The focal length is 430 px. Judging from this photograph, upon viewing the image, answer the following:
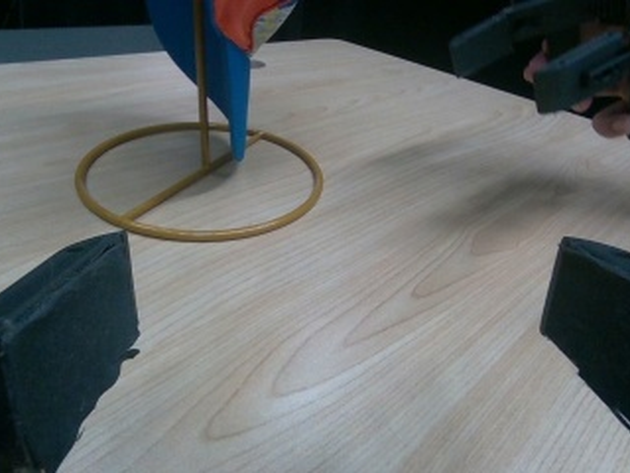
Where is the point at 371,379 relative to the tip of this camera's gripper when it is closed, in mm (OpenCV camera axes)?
(16, 49, 53)

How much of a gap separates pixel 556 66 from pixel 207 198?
19.5 cm

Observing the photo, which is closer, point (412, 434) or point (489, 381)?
point (412, 434)

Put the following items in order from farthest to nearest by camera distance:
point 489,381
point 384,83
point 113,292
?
point 384,83
point 489,381
point 113,292

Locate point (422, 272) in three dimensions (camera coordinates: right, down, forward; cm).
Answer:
(5.6, 1.9, 22.6)

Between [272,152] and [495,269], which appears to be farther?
[272,152]

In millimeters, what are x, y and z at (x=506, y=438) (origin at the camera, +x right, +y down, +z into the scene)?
(68, 72, 153)

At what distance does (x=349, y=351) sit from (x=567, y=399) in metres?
0.087

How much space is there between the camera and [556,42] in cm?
26.9

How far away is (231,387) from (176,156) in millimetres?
196

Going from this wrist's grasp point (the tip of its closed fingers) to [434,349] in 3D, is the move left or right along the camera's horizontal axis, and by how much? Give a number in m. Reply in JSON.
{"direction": "right", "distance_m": 0.044}

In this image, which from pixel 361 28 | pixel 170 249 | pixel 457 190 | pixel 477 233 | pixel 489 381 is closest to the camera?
pixel 489 381

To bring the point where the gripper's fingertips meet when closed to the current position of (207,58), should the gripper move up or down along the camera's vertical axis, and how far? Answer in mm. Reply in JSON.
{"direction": "up", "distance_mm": 112}

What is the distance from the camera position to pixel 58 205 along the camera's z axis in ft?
0.769

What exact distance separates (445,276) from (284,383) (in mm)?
109

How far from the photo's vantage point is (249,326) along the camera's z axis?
0.593ft

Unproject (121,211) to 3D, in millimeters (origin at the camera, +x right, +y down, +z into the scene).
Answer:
(-109, -14, 235)

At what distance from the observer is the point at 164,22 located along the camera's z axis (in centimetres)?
27.8

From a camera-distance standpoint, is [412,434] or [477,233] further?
[477,233]

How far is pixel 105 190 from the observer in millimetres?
253

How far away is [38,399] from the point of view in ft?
0.196

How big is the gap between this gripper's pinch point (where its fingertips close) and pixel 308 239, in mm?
126

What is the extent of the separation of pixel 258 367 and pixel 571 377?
0.425ft

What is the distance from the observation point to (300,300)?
19.8cm

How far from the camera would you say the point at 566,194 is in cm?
32.9

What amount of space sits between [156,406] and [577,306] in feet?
0.427

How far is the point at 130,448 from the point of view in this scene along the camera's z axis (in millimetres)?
132
